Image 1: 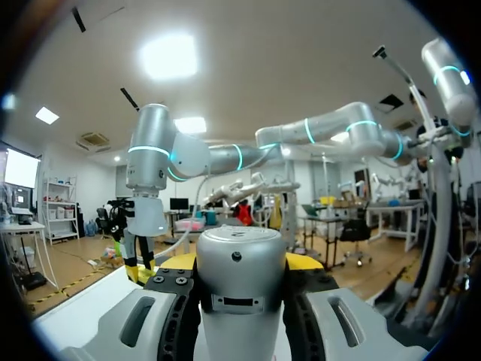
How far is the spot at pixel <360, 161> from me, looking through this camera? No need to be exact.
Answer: 4.8 meters
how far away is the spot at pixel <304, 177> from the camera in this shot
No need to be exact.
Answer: 5.3 meters
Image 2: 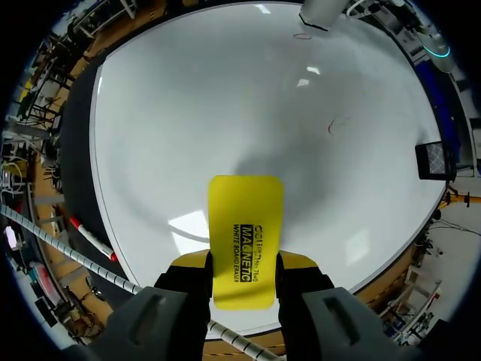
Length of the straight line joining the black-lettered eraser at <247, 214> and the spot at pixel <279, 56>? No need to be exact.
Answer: 0.2 meters
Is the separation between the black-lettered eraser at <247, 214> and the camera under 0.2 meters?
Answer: yes
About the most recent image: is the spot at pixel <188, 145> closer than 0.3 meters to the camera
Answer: yes
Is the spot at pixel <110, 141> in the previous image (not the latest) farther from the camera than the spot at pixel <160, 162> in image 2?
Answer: yes
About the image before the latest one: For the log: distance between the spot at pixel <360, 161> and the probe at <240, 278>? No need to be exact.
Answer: 6.5 meters
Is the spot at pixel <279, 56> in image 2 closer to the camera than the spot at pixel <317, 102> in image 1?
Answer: yes
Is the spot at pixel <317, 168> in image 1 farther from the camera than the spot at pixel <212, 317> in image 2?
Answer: yes
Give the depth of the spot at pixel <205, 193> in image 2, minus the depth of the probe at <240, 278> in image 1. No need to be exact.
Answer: 0.1 meters
